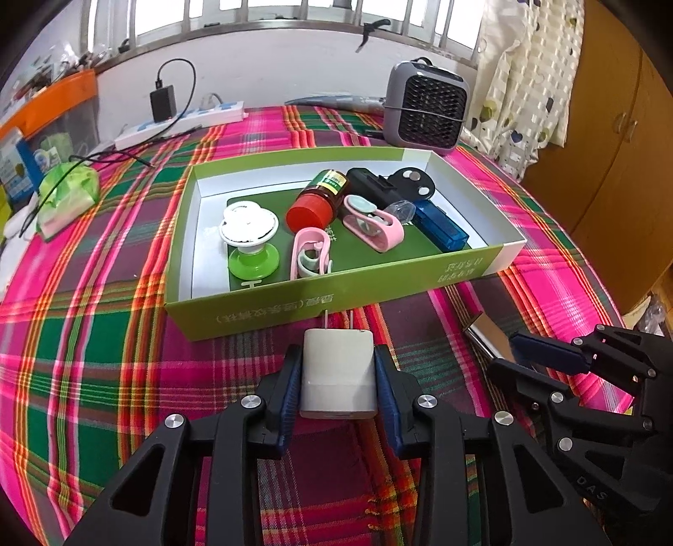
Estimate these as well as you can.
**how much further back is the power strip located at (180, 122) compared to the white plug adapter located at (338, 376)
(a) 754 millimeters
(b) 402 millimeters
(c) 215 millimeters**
c

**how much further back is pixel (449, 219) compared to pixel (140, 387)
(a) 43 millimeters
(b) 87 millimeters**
b

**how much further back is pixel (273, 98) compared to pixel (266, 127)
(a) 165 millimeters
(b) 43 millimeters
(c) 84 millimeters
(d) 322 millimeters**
a

